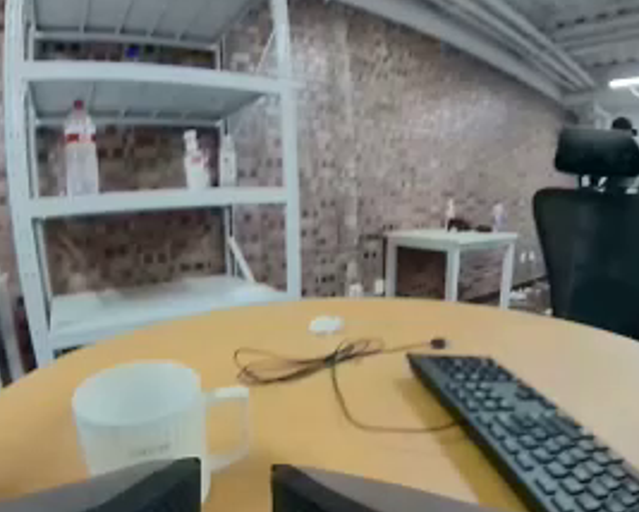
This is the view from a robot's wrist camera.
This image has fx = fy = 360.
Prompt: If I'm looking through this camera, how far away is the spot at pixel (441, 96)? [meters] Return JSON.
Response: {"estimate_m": 2.716}

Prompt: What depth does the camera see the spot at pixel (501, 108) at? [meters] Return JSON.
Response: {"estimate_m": 3.240}

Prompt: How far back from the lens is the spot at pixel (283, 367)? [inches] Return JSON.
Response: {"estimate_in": 18.2}

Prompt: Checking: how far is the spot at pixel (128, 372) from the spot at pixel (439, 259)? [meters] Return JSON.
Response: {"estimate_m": 2.799}

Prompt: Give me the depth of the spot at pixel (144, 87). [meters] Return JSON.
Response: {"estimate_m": 1.055}

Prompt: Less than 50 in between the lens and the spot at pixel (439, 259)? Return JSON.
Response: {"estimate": false}

